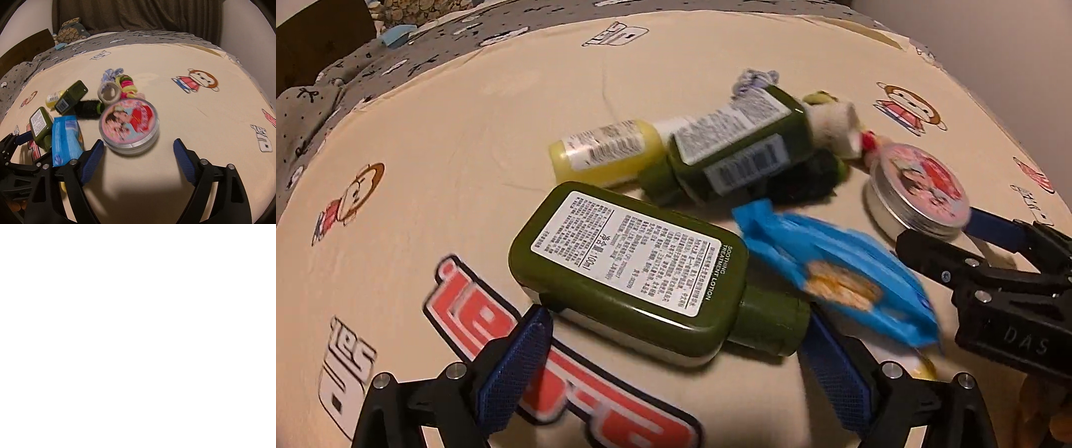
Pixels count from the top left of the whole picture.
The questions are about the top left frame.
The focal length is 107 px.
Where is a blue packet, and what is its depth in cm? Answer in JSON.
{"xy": [66, 138], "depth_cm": 10.5}
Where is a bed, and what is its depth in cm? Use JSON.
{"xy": [173, 112], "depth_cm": 14.8}
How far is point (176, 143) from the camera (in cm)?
10.6
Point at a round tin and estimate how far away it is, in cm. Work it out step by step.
Pixel: (129, 124)
Opposite edges: (98, 126), (159, 126)
Size in pixels = 159 - 98 = 61 px
Actual size ≈ 6.5 cm
Depth = focal length * actual size / size in pixels = 107 * 6.5 / 61 = 11.4 cm
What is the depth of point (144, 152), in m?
0.115
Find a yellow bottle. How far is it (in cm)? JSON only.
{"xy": [53, 98], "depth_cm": 16.5}
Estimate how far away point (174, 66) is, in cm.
24.2
